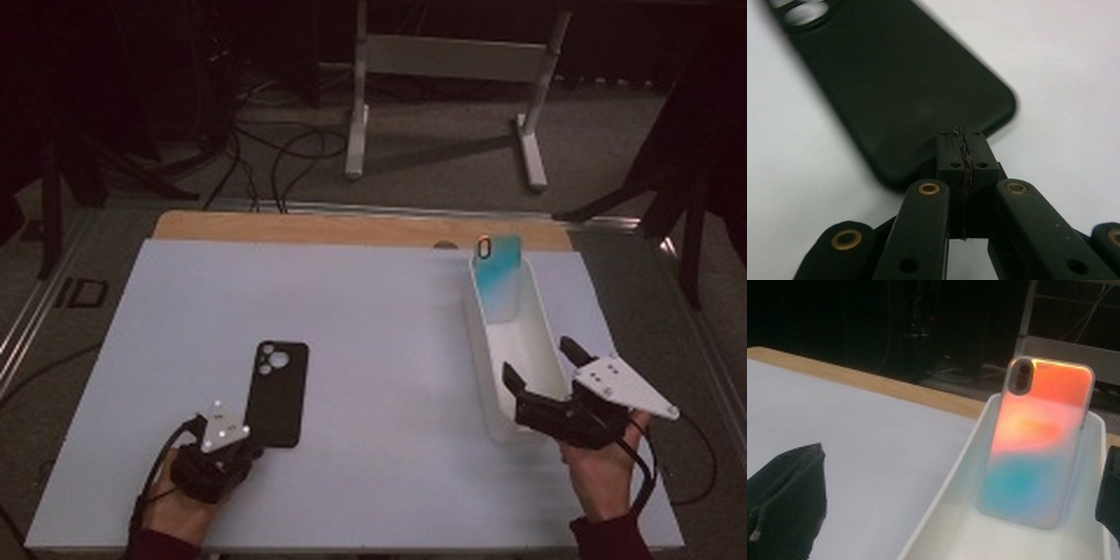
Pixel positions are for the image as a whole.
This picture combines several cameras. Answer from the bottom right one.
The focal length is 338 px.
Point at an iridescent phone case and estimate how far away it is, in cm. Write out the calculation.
Location: (1037, 446)
Edges: (1017, 520), (1055, 361)
Size in the image = sqrt((1055 - 1017)^2 + (520 - 361)^2) = 163 px
Real size ≈ 14.4 cm
Distance = focal length * real size / size in the image = 338 * 14.4 / 163 = 29.9 cm
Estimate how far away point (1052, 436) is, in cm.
29.1
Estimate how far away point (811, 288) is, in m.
1.451
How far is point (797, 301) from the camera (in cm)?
147.7
